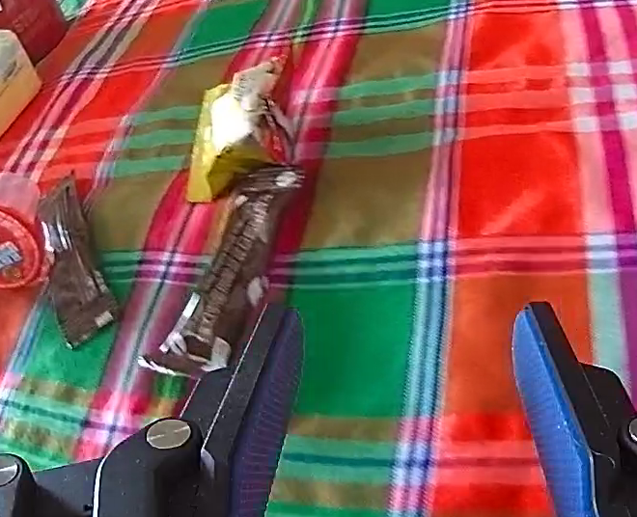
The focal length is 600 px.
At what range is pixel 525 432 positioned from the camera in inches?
5.53

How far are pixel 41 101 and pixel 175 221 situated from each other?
182 millimetres

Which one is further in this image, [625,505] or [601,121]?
[601,121]

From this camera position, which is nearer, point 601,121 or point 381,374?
point 381,374

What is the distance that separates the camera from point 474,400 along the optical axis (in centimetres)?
15.0

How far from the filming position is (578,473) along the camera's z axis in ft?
0.237

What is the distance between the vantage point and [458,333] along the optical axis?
0.164 m

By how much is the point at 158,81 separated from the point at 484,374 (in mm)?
232

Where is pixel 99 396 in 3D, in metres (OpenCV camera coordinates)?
(-0.076, 0.049, 0.192)

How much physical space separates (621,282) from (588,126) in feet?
0.209

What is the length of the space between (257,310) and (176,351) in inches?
1.16

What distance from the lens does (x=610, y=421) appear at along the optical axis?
79mm

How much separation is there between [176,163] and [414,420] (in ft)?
0.507

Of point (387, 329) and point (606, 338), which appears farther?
point (387, 329)

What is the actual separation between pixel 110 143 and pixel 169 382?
14.3cm

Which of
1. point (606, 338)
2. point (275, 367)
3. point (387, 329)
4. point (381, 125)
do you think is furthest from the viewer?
point (381, 125)

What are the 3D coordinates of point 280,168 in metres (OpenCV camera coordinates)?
(-0.014, -0.033, 0.217)

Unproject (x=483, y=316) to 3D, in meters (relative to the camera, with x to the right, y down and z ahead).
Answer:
(0.046, 0.017, 0.163)

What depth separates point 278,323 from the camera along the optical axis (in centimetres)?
11.4

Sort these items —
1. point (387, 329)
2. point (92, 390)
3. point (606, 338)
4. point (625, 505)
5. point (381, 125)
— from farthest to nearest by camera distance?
point (381, 125), point (92, 390), point (387, 329), point (606, 338), point (625, 505)

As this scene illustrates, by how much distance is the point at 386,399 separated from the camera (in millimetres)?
160

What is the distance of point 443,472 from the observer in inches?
5.59

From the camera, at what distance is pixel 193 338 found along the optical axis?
0.179 meters
